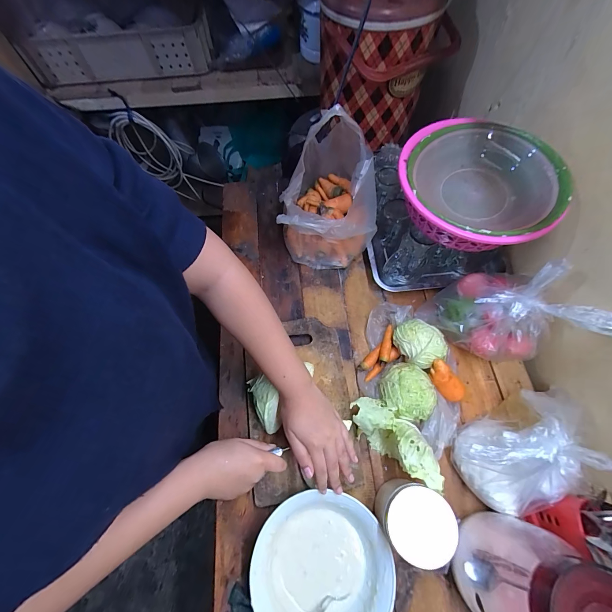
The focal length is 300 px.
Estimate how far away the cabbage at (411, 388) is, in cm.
51.0
